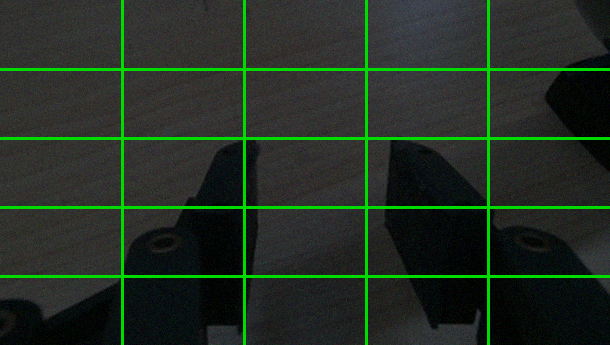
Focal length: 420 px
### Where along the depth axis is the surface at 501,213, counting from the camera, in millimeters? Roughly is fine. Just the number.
150

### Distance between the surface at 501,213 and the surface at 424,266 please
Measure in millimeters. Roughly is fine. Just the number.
76

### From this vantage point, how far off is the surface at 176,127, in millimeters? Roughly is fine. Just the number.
176

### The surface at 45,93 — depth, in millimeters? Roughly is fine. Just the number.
189

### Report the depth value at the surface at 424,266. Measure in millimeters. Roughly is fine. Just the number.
88

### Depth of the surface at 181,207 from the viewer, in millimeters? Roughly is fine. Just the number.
154

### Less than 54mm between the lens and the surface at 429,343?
no

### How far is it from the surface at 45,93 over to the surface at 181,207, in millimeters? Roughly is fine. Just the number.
99

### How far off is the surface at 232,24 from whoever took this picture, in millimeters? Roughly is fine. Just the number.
215

